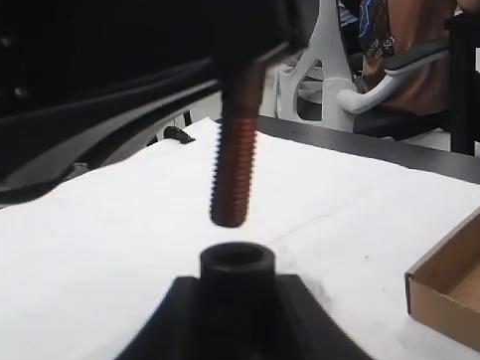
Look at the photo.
What is the length of the long brown metal bolt at (x=243, y=90) at its widest or tallest, whichever is longer? Tell me briefly. Answer: 3.5 cm or so.
What depth does the camera see the long brown metal bolt at (x=243, y=90) at? Tell me briefly. Answer: Roughly 10.4 cm.
